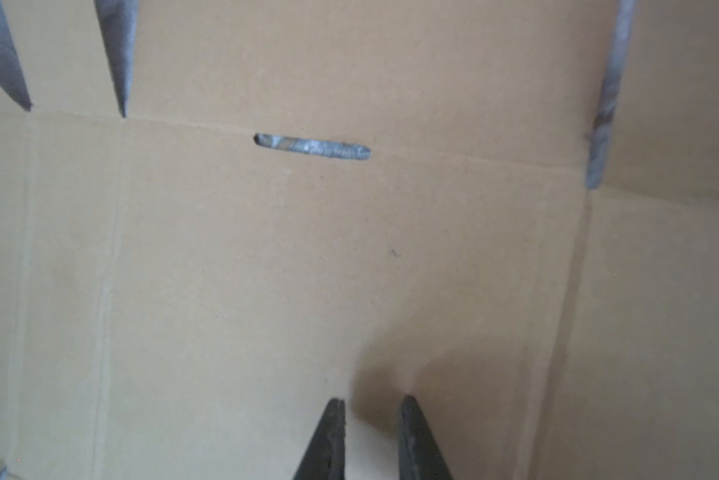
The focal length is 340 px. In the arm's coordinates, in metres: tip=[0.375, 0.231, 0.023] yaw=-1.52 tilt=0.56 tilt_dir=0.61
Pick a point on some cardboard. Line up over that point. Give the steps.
Cardboard: at (328, 265)
Spot straight below the gripper: (376, 399)
Gap right in the picture ~ -0.016 m
Gap up in the picture ~ 0.038 m
Picture right, in the arm's axes = (cos(yaw), sin(yaw)) = (cos(-1.52), sin(-1.52)) = (0.051, -0.999)
Picture up, in the arm's axes = (-sin(yaw), cos(yaw)) = (0.999, 0.051)
Move = gap right * picture right + gap up * picture up = -0.016 * (0.051, -0.999) + 0.038 * (0.999, 0.051) = (0.037, 0.018) m
New position = tip + move = (0.375, 0.231) + (0.037, 0.018) = (0.412, 0.249) m
Length of the move = sqrt(0.037**2 + 0.018**2) = 0.041 m
Lined up already (within 0.02 m)? 0.041 >= 0.02, so no
